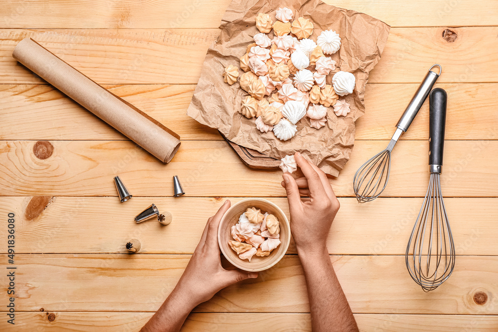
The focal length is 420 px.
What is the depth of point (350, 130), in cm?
63.8
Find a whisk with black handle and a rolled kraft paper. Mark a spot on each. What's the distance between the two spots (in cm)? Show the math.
Whisk with black handle: pixel (433, 212), depth ~ 65.3 cm
Rolled kraft paper: pixel (99, 100), depth ~ 64.3 cm
Difference across the image ~ 53.7 cm
Depth difference = 65.3 - 64.3 = 1.0 cm
Straight-line distance = sqrt(difference across the image**2 + depth difference**2) = sqrt(53.7**2 + 1.0**2) = 53.7 cm
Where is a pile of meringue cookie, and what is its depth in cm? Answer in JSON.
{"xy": [290, 75], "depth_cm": 65.5}
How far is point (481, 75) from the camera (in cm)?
66.5
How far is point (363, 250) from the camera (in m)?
0.649
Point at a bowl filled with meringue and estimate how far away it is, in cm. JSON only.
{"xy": [254, 234], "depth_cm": 59.2}
